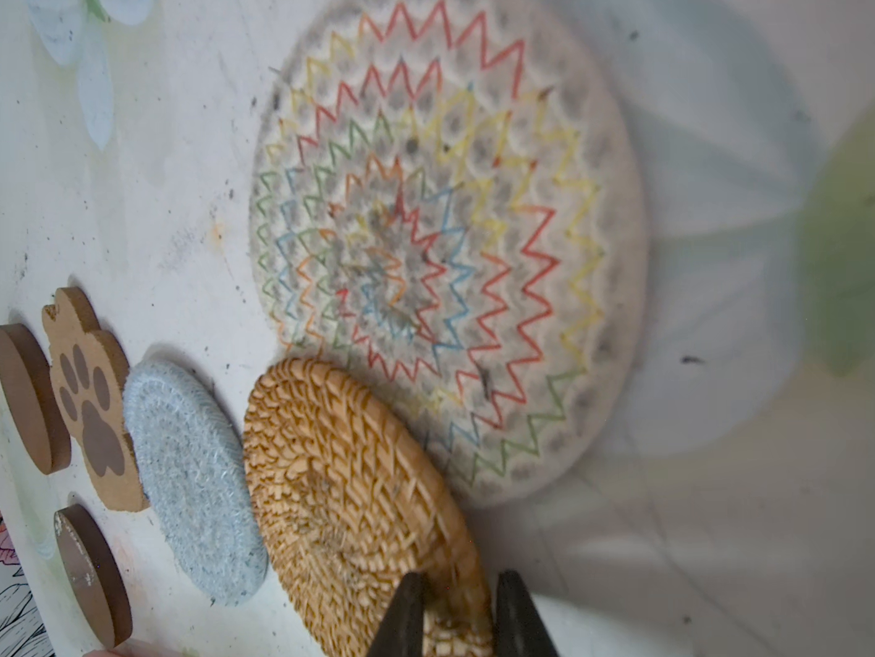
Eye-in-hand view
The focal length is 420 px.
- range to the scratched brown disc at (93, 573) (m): 0.30
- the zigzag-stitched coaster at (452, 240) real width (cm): 10
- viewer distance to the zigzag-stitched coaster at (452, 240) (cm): 8
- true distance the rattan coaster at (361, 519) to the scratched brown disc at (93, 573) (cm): 33
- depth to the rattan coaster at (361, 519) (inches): 4
